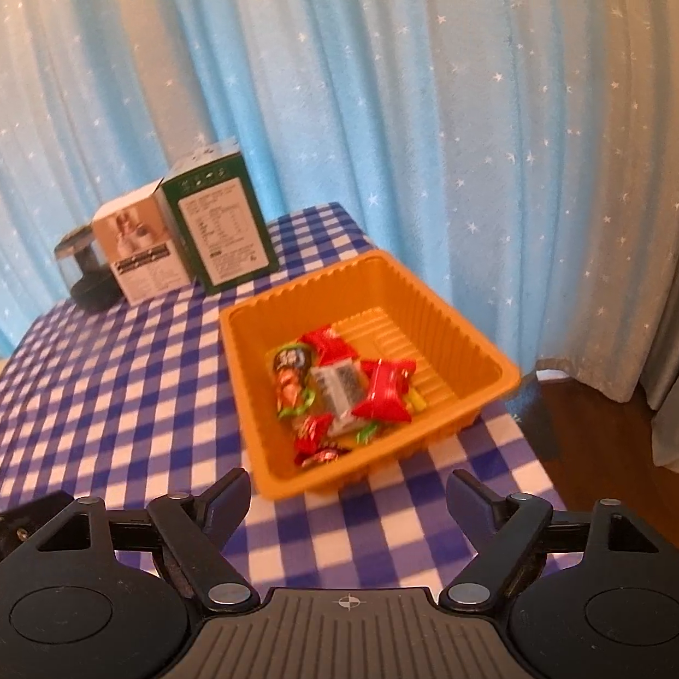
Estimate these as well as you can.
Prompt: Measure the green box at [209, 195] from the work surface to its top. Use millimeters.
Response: It stands 203 mm high.

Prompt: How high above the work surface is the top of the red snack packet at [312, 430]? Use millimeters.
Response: It reaches 27 mm.

